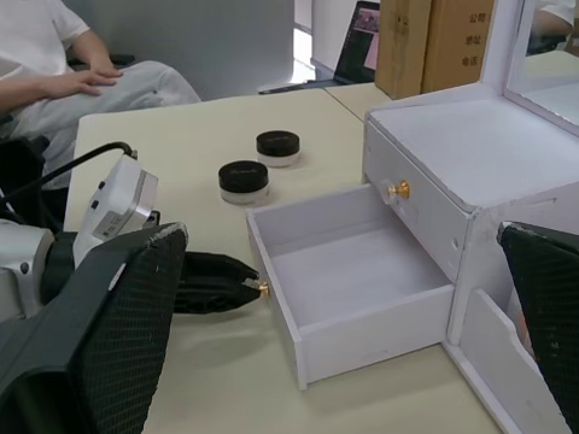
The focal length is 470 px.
What distance separates the spot at pixel (421, 17) from the spot at pixel (461, 159), in cm? Just the number.

41

Let me know the depth of the spot at pixel (23, 306). Measure in cm. Just the number.

30

Please verify whether the lens is less than 20cm from the spot at pixel (199, 312). Answer yes or no.

No

what is distance of the spot at pixel (461, 159) to the camera
Measure in cm. Just the number.

31

how far away is the spot at pixel (1, 288) from the camera in this shot
Measure in cm. Just the number.

29

In this picture, how far from the camera is the spot at pixel (76, 42), in cm? Just the number.

137

